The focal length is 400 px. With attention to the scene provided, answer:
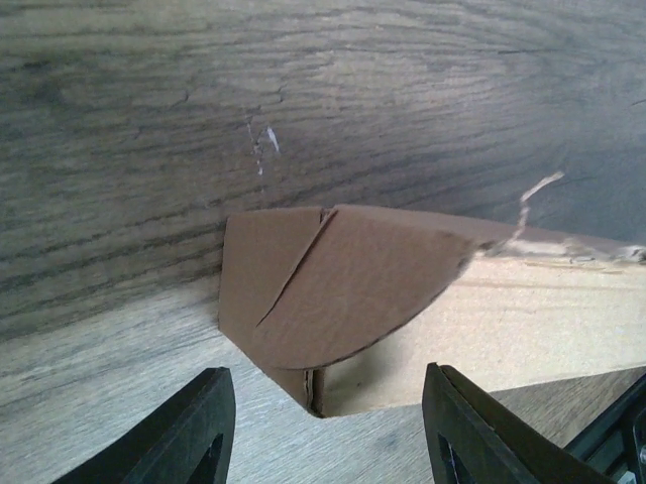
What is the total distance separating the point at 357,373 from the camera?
0.329 ft

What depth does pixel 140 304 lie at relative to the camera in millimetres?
160

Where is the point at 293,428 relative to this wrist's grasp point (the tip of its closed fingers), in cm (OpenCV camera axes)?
(-1.7, 5.4, 9.7)

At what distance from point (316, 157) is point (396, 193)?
0.054 meters

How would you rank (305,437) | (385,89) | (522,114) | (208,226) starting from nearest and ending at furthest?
(208,226) < (305,437) < (385,89) < (522,114)

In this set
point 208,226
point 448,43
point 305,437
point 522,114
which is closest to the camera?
point 208,226

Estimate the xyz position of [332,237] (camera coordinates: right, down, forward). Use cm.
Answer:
(0.1, -0.2, 9.1)

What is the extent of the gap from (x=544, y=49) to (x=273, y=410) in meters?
0.323

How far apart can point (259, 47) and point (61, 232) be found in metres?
0.120

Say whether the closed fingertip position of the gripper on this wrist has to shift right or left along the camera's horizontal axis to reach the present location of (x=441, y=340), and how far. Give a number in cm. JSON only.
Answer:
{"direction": "right", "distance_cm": 3.2}

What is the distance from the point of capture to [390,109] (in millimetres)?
226

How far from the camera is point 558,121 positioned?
1.017ft

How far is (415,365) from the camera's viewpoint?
10.9 cm

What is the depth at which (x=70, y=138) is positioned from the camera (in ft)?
0.490

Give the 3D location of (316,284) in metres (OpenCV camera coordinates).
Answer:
(-0.002, 0.009, 0.090)

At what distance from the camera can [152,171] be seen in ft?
0.536

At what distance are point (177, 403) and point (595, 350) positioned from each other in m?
0.157

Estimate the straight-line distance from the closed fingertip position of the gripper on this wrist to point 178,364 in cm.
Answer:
9.7

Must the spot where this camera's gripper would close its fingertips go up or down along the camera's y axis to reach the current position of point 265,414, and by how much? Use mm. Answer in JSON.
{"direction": "down", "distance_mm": 45}

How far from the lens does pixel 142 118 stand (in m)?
0.162

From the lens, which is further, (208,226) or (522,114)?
(522,114)

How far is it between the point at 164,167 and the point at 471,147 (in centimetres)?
19.1

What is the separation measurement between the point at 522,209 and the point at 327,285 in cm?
24.6

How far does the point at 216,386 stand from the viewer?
8.1cm

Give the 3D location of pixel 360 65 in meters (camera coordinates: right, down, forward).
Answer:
(0.019, -0.099, 0.217)

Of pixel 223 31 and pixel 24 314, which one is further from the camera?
pixel 223 31
